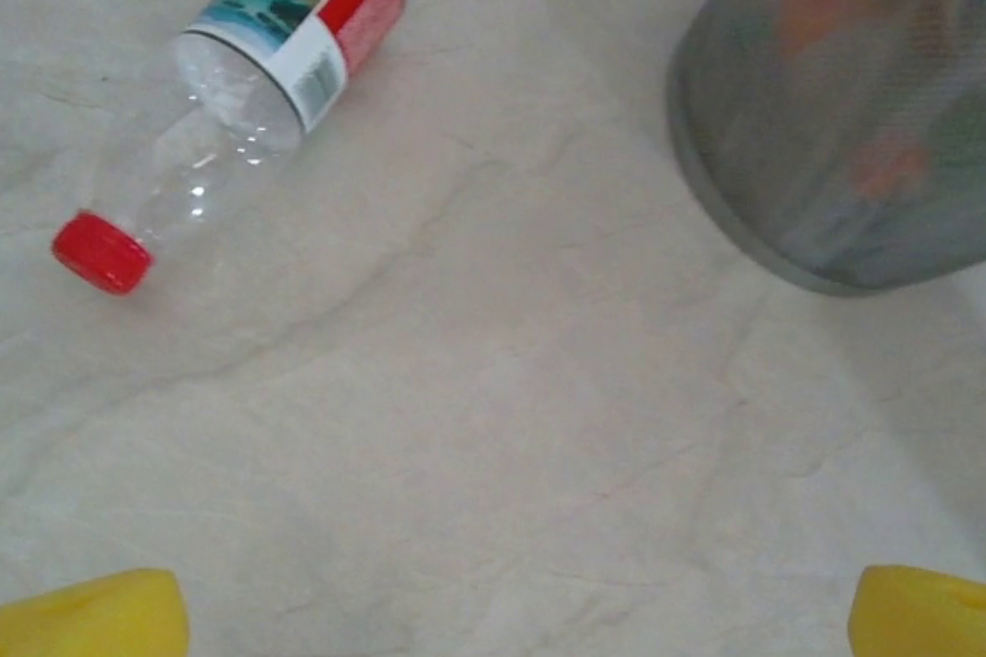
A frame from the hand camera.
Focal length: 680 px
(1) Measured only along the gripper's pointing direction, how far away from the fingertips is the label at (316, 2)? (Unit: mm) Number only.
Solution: 253
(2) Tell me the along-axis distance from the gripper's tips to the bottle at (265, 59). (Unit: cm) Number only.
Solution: 22.7
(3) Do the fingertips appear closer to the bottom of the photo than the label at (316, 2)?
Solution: yes
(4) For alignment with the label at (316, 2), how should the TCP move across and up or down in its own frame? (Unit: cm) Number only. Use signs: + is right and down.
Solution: [-8.3, -7.8]
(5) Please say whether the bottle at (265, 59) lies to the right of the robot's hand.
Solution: no
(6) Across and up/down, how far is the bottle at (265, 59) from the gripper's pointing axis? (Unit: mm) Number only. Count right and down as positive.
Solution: [-99, -57]
